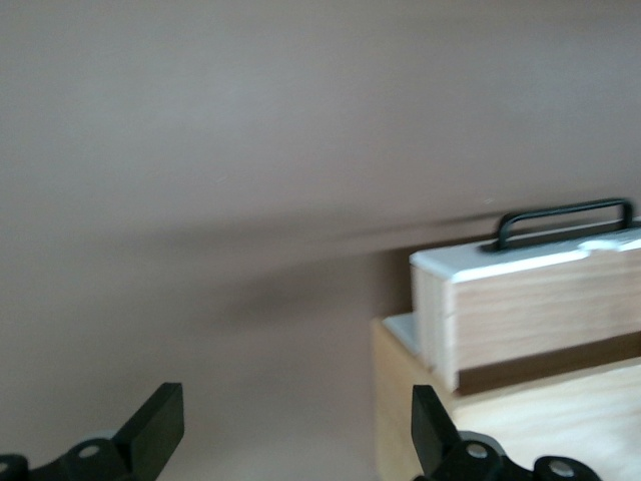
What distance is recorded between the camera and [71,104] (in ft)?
1.273

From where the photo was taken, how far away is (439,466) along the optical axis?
0.100m

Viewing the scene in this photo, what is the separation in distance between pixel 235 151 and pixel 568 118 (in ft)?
1.499

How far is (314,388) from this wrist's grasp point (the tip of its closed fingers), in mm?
397

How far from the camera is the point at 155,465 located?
0.416 ft

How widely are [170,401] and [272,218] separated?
342mm

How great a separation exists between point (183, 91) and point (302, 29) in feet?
0.482

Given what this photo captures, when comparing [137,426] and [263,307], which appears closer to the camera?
[137,426]

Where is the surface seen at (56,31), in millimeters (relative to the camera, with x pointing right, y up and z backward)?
(-257, 205, -371)

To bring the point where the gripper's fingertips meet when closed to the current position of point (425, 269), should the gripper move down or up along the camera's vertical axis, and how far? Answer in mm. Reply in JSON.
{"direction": "up", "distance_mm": 38}

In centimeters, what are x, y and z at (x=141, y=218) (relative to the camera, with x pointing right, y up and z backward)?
(-20.3, 2.9, -43.1)

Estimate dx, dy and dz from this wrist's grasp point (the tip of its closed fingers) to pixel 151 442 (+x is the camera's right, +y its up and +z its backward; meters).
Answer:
(-0.045, -0.001, 0.041)

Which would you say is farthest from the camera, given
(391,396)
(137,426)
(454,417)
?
(391,396)

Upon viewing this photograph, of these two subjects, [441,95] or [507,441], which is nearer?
[507,441]

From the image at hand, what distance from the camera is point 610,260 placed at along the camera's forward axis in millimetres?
438

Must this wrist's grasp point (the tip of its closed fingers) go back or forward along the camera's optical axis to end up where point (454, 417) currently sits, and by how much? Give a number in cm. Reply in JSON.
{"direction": "forward", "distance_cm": 18.6}

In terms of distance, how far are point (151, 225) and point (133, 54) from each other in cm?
17.8

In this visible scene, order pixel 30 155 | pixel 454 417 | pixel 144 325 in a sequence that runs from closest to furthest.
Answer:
pixel 454 417 < pixel 30 155 < pixel 144 325

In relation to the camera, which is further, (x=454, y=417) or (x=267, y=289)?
(x=267, y=289)

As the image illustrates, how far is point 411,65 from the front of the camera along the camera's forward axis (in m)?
0.465

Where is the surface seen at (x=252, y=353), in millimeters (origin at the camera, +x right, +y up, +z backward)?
(-92, -140, -502)

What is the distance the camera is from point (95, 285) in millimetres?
435

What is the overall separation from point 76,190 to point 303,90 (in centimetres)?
26.9

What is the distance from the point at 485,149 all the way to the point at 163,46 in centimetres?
40.6

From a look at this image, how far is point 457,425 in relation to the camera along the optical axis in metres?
0.351

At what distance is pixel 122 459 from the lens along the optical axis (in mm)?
104

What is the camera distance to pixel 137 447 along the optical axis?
11.5cm
